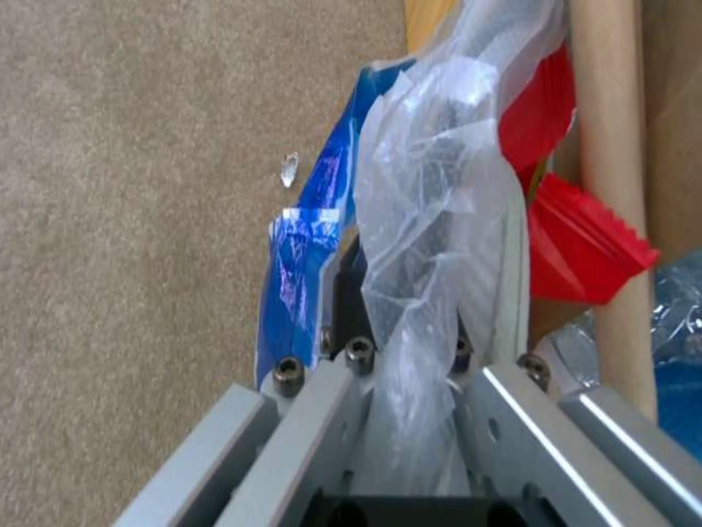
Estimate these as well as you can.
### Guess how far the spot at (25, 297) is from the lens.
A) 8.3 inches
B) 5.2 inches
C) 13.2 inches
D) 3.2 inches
C

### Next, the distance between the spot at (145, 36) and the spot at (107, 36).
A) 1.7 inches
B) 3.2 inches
A

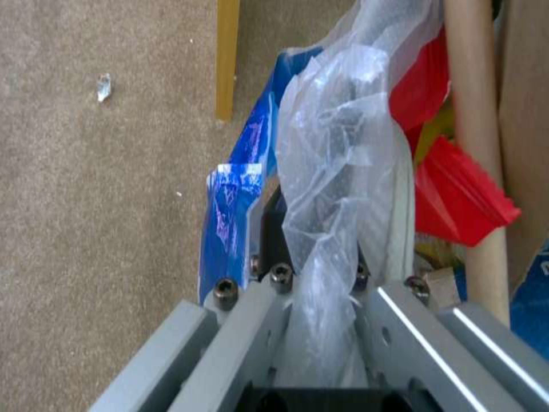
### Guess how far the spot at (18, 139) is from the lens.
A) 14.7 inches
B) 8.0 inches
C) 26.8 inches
A

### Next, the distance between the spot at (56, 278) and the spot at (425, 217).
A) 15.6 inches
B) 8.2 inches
A

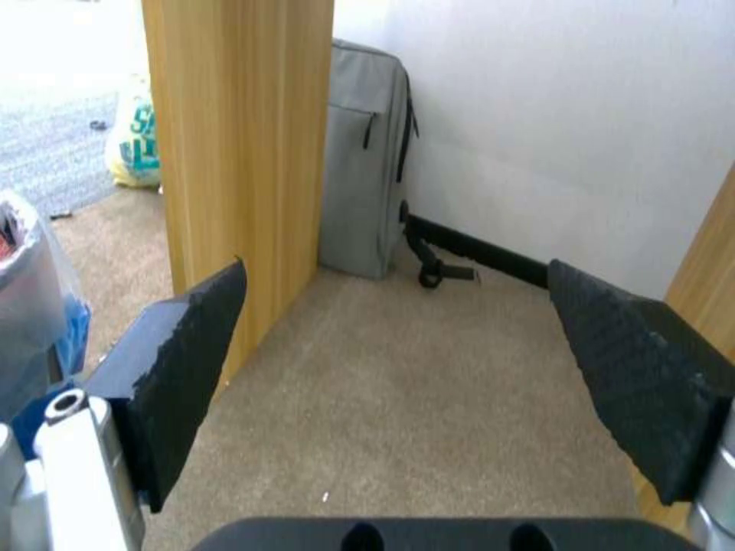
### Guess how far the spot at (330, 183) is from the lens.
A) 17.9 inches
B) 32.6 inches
B

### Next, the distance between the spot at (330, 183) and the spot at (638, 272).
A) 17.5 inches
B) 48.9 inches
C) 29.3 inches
C

